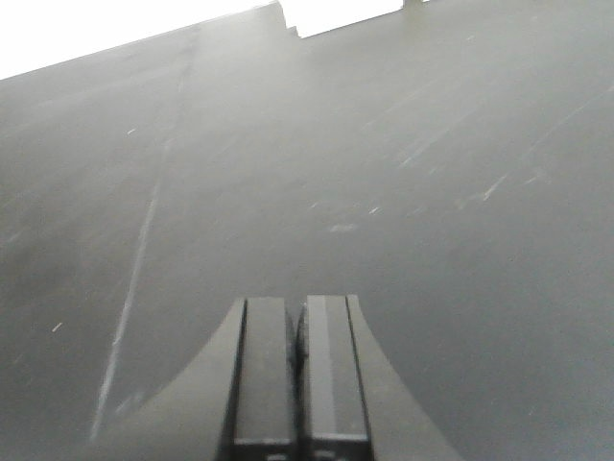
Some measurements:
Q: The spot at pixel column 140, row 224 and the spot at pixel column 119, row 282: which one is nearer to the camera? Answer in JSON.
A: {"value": "spot at pixel column 119, row 282"}
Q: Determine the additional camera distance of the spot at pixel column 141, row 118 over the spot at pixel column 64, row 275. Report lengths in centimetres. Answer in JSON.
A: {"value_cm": 19.3}
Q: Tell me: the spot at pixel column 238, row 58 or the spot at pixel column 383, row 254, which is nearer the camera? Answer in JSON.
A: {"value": "spot at pixel column 383, row 254"}
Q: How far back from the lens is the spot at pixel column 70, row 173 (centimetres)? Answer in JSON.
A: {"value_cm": 47.9}
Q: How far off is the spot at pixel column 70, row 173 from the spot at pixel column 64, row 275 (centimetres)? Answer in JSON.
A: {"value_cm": 16.4}
